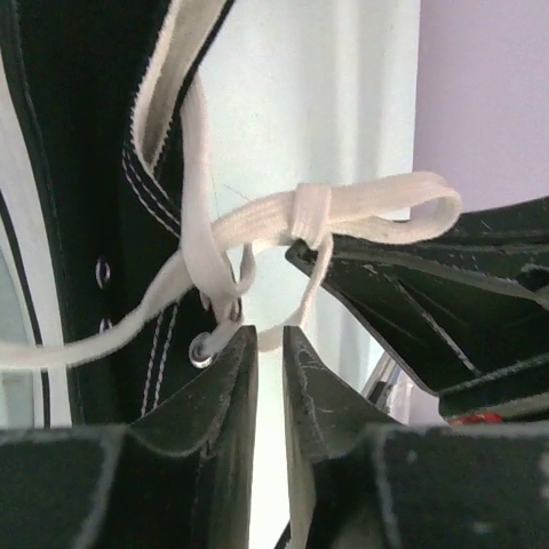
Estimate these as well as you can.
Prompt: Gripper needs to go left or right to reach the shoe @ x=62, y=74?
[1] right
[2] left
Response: [2] left

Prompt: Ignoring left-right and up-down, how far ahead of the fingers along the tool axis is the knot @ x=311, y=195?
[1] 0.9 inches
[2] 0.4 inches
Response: [1] 0.9 inches

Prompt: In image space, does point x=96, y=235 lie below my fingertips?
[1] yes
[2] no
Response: [2] no

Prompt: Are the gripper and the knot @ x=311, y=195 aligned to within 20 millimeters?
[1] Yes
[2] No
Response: [2] No

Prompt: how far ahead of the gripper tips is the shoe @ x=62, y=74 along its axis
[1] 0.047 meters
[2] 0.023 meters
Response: [2] 0.023 meters

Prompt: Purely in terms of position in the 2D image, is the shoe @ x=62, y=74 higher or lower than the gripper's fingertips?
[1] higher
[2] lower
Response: [1] higher

